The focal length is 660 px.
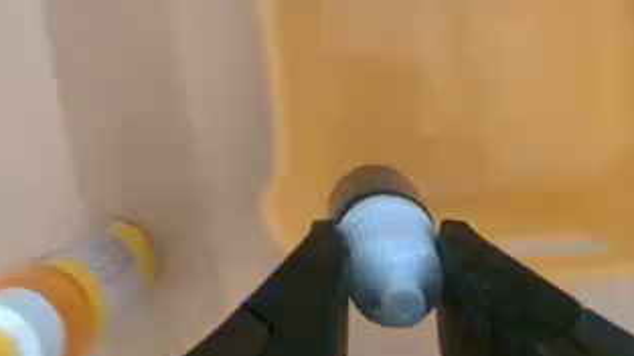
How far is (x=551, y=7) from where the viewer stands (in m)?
0.236

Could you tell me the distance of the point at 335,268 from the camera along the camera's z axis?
8.8 centimetres

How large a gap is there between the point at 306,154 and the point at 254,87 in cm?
3.8

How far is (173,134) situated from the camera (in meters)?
0.252

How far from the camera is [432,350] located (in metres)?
0.259

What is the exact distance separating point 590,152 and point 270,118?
11.9 centimetres

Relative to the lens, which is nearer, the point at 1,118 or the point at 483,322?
the point at 483,322

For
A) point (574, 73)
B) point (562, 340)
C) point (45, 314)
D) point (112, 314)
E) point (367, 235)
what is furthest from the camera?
point (574, 73)

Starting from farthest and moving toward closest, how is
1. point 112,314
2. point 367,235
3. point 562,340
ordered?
point 112,314 > point 367,235 > point 562,340

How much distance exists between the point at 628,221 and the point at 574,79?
0.191ft

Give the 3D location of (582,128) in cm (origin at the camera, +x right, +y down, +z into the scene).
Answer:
(9.7, -1.8, 24.0)

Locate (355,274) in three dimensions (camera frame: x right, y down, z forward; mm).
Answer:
(6, 14, 99)

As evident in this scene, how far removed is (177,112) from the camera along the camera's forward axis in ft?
0.823

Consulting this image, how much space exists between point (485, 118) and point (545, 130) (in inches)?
0.89

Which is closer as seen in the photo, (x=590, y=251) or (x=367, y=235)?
(x=367, y=235)

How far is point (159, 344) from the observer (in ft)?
0.866

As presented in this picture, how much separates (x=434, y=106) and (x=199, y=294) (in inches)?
4.59

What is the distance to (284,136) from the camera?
0.673 ft

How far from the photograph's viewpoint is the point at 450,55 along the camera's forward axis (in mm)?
241

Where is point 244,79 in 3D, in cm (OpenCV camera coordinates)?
(-2.8, -3.8, 24.8)

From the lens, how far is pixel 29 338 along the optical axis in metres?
0.167

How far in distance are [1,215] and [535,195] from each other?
8.13 inches

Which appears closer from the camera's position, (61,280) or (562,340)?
(562,340)
